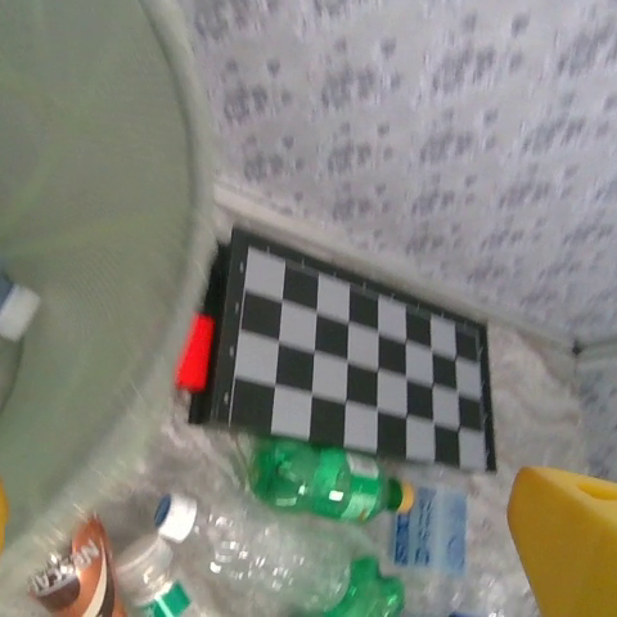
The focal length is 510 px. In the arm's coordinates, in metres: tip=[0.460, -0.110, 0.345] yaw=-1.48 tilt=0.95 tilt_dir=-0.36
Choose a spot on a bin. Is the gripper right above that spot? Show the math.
Bin: pixel (152, 193)
Spot straight below the gripper: (24, 503)
Offset right in the picture ≈ -0.004 m
Offset up in the picture ≈ 0.101 m
Picture right, in the arm's axes = (cos(yaw), sin(yaw)) = (cos(-1.48), sin(-1.48)) = (0.091, -0.996)
Picture up, in the arm's axes = (-sin(yaw), cos(yaw)) = (0.996, 0.091)
Move = offset right * picture right + offset up * picture up = -0.004 * (0.091, -0.996) + 0.101 * (0.996, 0.091) = (0.100, 0.013) m
Target = tip + move = (0.460, -0.110) + (0.100, 0.013) = (0.560, -0.097) m
Length of the move = sqrt(0.100^2 + 0.013^2) = 0.101 m
Lined up (within 0.02 m)? 0.101 >= 0.02, so no
